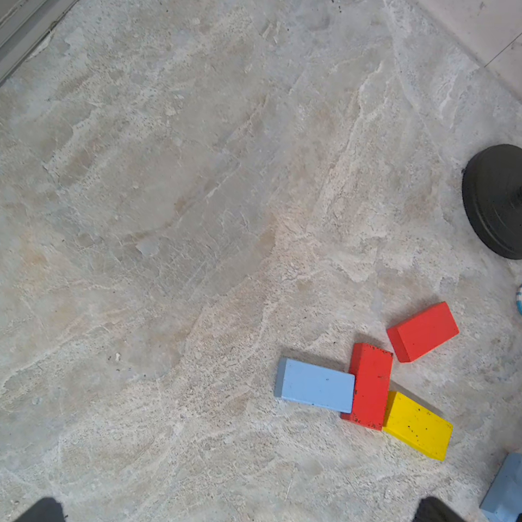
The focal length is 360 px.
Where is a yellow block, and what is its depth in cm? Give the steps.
Position in the image: (416, 426)
Edges: (406, 443), (426, 409)
Apparent span = sqrt((426 - 406)^2 + (443 - 409)^2) = 39 px
True span ≈ 3.1 cm
Distance from the camera = focal length * true span / apparent span = 360 * 3.1 / 39 = 28.6 cm
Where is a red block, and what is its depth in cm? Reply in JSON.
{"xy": [423, 333], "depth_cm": 30.5}
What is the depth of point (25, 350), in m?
0.236
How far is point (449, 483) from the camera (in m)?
0.304
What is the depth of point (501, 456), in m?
0.323
